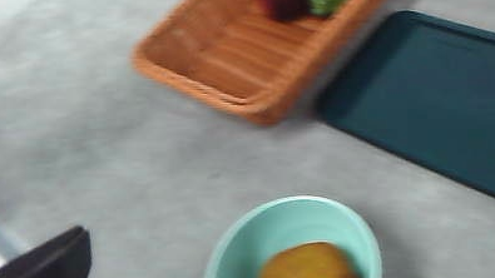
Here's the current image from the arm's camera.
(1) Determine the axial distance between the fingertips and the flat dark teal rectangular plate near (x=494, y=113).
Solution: 13.6 inches.
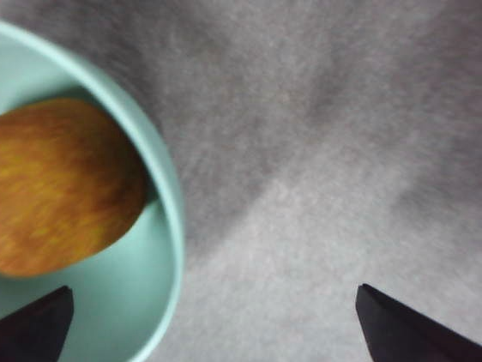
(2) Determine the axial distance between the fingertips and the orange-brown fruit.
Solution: 0.4 inches.
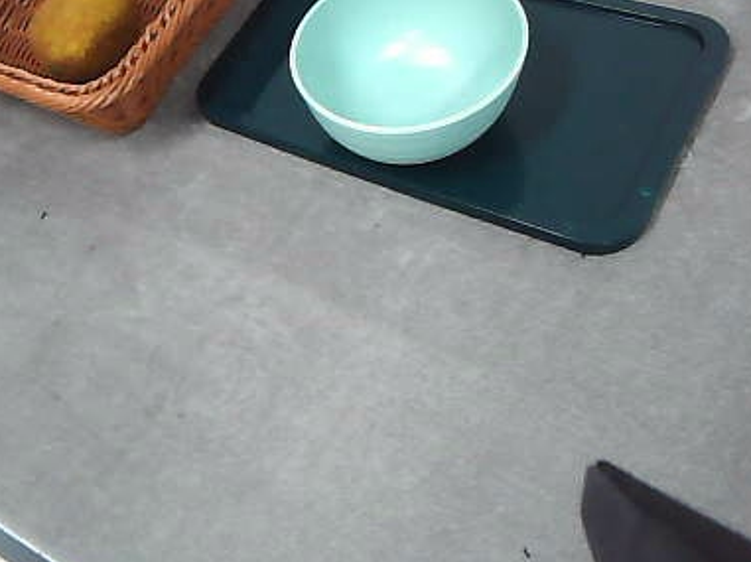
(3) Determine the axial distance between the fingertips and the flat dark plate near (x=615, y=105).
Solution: 14.5 inches.
